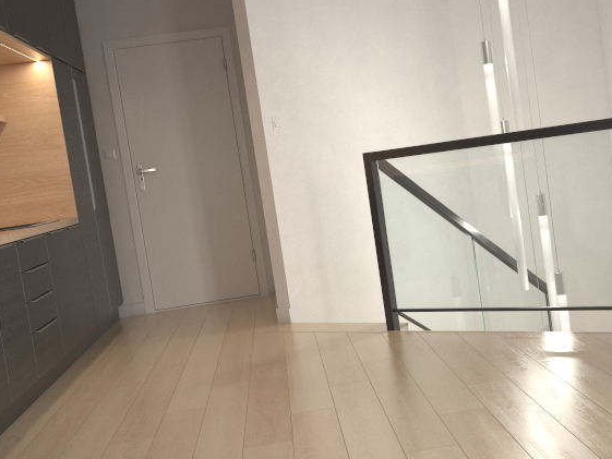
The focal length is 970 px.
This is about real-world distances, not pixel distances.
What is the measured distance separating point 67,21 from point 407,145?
8.58 ft

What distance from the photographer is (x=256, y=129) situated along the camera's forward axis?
6140mm

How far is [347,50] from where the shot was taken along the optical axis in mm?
6735

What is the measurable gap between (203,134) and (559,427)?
16.4ft

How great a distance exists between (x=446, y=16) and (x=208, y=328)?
317 cm

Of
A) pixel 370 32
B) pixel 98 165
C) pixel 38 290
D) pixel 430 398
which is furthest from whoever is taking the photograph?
pixel 98 165

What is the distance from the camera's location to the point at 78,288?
6.13 meters

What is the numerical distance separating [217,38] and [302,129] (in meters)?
1.66

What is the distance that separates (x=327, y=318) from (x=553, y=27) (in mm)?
3183

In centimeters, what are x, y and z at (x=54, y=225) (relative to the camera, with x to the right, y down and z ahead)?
(-145, -2, 575)

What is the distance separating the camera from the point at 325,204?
255 inches

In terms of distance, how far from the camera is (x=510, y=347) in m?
4.49

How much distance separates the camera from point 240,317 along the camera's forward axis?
22.1 ft

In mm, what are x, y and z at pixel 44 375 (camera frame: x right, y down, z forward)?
(-1368, 769, 5210)

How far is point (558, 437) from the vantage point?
305 centimetres

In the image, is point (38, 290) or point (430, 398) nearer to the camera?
point (430, 398)

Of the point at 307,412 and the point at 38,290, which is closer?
the point at 307,412

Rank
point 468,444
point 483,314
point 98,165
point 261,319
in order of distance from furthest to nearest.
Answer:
1. point 98,165
2. point 261,319
3. point 483,314
4. point 468,444

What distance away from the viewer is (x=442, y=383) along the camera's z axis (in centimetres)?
401

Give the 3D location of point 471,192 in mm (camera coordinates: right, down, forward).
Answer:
(852, -191, 4919)

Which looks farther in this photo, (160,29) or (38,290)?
(160,29)

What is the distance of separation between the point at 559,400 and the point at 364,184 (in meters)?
3.49

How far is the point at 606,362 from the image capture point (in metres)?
3.92
